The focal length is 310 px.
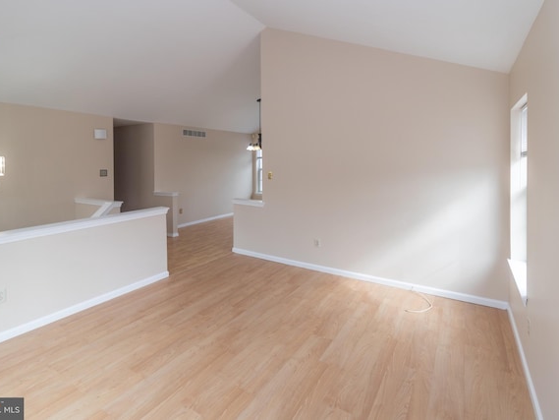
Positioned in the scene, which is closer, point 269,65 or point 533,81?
point 533,81

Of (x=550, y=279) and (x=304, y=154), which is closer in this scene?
(x=550, y=279)

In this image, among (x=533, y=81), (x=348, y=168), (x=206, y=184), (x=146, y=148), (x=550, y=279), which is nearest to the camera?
(x=550, y=279)

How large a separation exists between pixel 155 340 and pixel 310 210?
2.71 meters

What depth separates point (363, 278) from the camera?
424cm

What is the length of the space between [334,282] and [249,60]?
159 inches

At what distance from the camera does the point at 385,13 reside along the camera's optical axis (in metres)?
2.75

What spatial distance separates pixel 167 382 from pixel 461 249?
3.25 metres

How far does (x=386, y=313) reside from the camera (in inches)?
130

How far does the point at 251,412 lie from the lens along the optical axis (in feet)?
6.27

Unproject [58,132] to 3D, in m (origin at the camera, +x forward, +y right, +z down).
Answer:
(5.39, -3.90, -1.37)

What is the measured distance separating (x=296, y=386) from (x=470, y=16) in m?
2.90

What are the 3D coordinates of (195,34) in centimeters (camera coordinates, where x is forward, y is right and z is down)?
(431, -118, -243)

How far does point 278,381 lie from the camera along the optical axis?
2205 millimetres

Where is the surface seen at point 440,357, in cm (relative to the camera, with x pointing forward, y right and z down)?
(253, 128, 118)

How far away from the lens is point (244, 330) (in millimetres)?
2901

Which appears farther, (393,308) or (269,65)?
(269,65)

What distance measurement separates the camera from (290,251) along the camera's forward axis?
4859mm

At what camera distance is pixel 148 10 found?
11.7 feet

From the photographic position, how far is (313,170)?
4.52 metres

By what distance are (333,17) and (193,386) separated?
3606 mm

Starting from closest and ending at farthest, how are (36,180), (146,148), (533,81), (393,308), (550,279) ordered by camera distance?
(550,279), (533,81), (393,308), (36,180), (146,148)

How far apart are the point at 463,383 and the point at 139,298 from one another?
3.16 meters
